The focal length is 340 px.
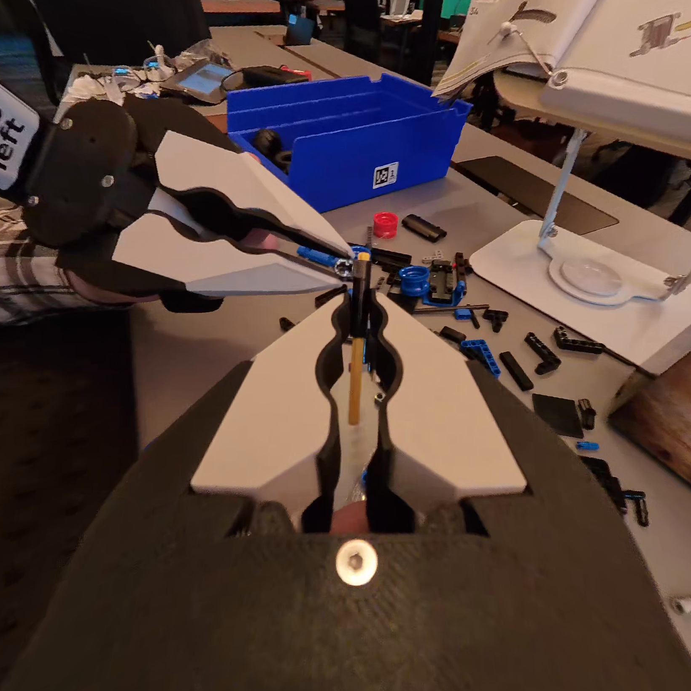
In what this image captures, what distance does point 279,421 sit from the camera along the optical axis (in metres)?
0.078

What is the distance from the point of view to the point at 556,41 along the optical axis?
9.70 inches

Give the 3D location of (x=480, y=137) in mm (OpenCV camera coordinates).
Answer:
(279, -424, 654)

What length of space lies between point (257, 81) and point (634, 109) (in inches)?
26.11

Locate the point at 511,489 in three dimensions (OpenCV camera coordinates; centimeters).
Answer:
(3.1, 2.7, 6.4)

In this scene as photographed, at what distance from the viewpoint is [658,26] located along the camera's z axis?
0.221 metres

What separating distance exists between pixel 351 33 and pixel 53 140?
3.012 metres

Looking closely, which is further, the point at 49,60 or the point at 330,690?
the point at 49,60

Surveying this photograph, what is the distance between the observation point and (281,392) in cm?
8.5

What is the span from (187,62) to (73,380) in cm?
81.8

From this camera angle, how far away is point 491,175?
539 millimetres

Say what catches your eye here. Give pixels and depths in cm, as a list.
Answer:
- blue plastic bin [350, 150]: 40.2 cm
- thin yellow rod [354, 383]: 14.2 cm
- white stand [569, 264]: 36.4 cm
- open instruction booklet [657, 10]: 22.3 cm
- blue wheel hub [414, 278]: 32.8 cm
- smooth grey bench [201, 343]: 31.1 cm

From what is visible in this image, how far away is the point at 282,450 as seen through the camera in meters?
0.072

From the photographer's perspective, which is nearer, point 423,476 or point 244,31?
point 423,476

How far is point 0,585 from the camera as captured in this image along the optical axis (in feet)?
0.603

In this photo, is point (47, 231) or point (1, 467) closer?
point (47, 231)

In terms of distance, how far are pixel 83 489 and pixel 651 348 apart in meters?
0.450

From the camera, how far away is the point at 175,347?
1.009 ft
